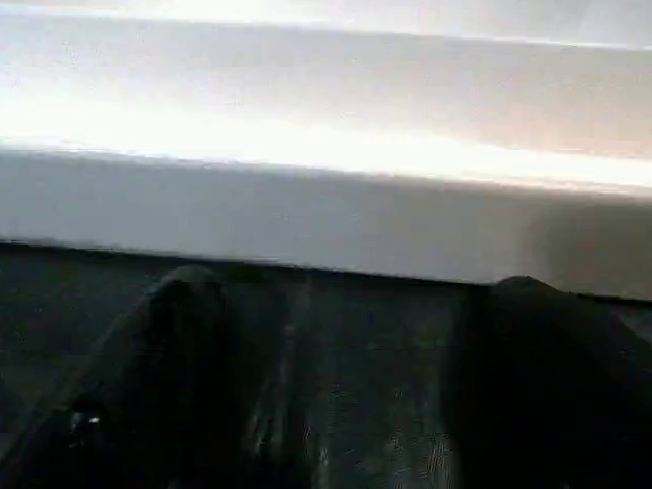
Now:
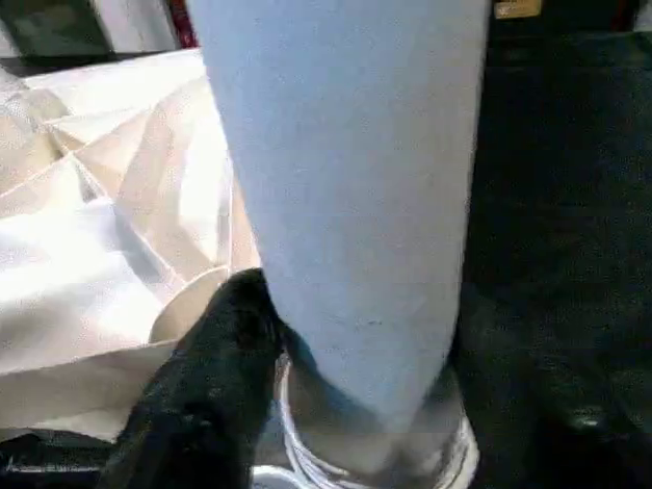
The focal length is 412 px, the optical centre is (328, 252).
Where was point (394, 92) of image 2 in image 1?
moved
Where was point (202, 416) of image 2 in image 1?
on the gripper
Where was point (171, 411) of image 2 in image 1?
on the gripper
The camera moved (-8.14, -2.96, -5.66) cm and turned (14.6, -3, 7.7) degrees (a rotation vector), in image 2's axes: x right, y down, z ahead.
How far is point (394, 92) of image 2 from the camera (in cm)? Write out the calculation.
Match in image 1: it moved, so can't triangulate
Depth ≈ 4.8 cm
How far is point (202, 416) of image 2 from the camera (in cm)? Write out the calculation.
Match in image 1: it moves with the camera, so can't triangulate
Depth ≈ 5.8 cm
